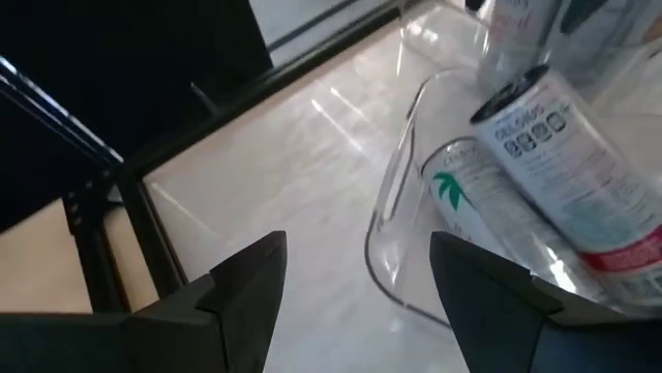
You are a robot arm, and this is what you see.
The depth of point [312, 353] exceeds that of point [547, 150] by 6 centimeters.
From the lens, point [636, 194] is about 18 centimeters away.
The distance from the camera to point [71, 60] is 68 centimeters.
The nearer to the camera, of point [159, 55] and point [533, 294], is point [533, 294].
Point [471, 149] sits 25 centimeters from the camera.
